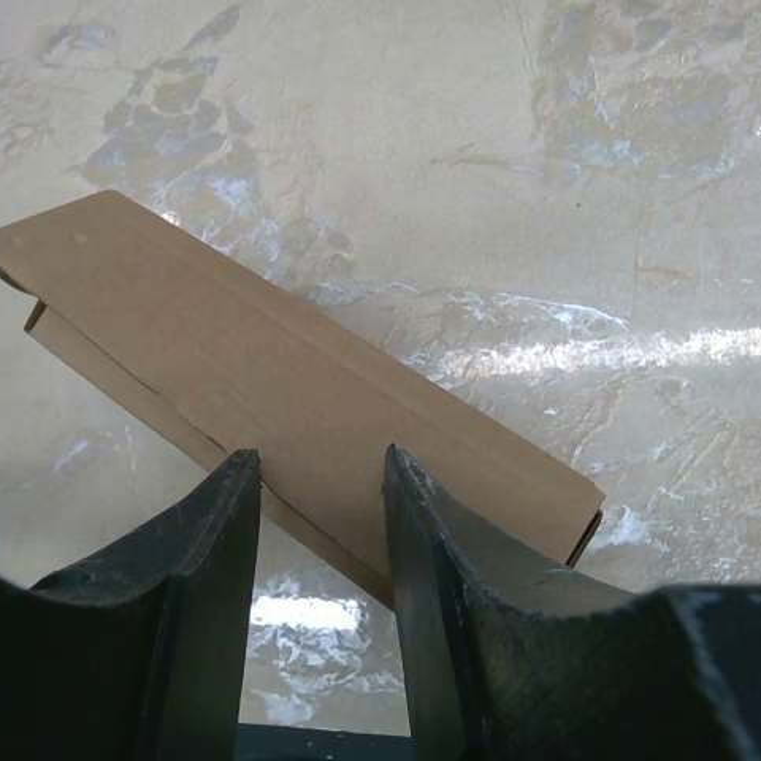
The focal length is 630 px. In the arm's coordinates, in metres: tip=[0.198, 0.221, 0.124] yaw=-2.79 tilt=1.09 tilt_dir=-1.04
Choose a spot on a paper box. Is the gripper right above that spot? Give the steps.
Paper box: at (268, 381)
Going straight down, the gripper lands at: (323, 465)
Offset right in the picture: about -0.016 m
Offset up in the picture: about 0.022 m
Picture right, in the arm's axes = (cos(yaw), sin(yaw)) = (cos(-2.79), sin(-2.79)) = (-0.939, -0.344)
Picture up, in the arm's axes = (-sin(yaw), cos(yaw)) = (0.344, -0.939)
Move = offset right * picture right + offset up * picture up = -0.016 * (-0.939, -0.344) + 0.022 * (0.344, -0.939) = (0.023, -0.015) m
Goal = tip + move = (0.198, 0.221) + (0.023, -0.015) = (0.221, 0.206) m
Length of the move = sqrt(0.023^2 + (-0.015)^2) = 0.027 m
Lined up (within 0.02 m)? 0.027 >= 0.02, so no
